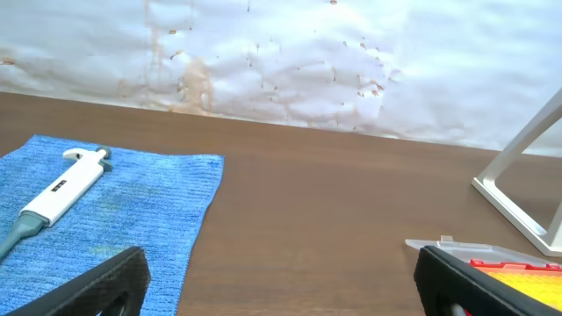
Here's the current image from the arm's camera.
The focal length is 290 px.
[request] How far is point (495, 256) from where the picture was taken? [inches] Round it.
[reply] It's roughly 14 in from the lens.
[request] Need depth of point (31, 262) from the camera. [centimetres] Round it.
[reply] Roughly 26 cm from the viewpoint.
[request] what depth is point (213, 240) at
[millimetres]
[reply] About 317 mm.
